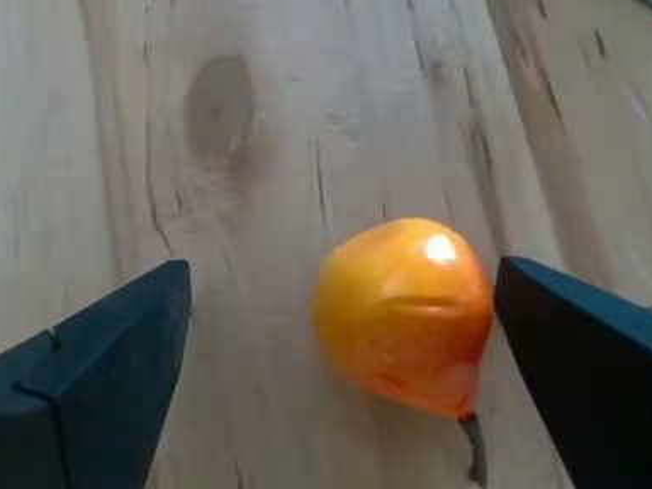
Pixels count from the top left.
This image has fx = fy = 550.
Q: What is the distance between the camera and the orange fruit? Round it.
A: Roughly 0.09 metres.
